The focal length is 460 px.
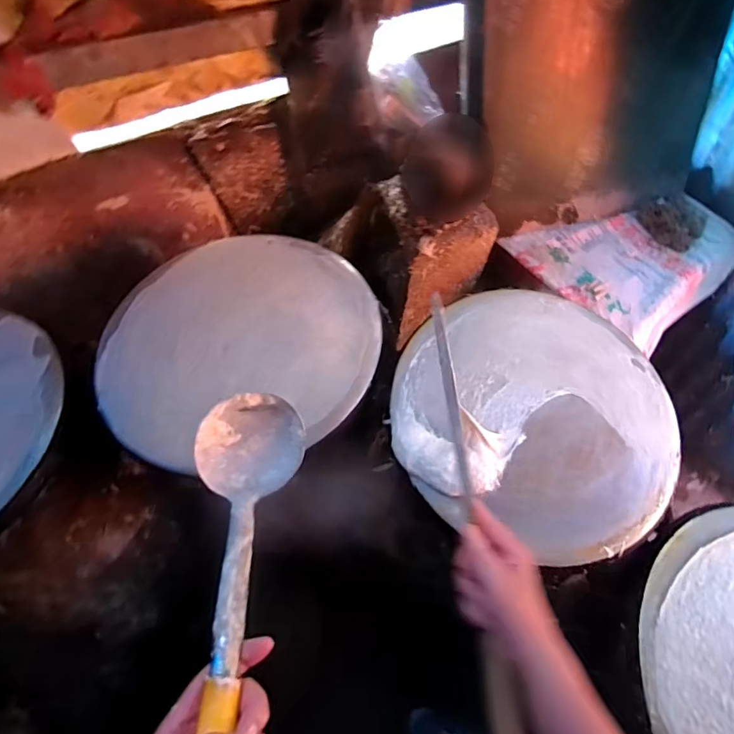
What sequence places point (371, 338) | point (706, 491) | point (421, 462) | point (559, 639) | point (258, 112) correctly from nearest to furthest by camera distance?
point (559, 639) < point (421, 462) < point (371, 338) < point (258, 112) < point (706, 491)

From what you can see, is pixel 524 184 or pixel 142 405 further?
pixel 524 184

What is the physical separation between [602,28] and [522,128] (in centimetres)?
21.5

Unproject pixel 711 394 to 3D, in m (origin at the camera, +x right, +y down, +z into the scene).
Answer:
(0.961, 0.072, 1.175)

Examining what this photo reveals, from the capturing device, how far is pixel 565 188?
88.0 cm

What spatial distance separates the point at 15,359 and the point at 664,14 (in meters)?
1.163

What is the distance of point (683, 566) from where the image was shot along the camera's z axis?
546 millimetres

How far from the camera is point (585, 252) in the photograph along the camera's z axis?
2.951 feet

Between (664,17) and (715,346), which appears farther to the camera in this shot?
(715,346)

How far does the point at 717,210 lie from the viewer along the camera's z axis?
3.026ft

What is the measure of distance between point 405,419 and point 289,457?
0.179 meters

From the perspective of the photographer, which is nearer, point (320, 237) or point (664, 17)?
point (664, 17)

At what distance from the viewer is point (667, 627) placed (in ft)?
1.698

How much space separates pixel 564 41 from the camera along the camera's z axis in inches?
28.23

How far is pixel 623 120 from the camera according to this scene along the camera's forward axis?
802 mm

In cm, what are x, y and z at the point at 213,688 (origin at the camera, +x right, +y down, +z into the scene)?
(-9.9, 21.7, 36.8)

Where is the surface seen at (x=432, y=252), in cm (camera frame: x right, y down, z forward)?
(12.8, -21.8, 81.7)

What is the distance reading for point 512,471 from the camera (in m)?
0.566

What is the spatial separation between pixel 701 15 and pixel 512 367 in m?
0.755

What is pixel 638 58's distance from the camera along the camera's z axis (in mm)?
725

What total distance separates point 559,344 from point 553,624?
0.346 metres

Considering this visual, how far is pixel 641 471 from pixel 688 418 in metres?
0.959

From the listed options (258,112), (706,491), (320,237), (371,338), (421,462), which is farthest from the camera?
(706,491)
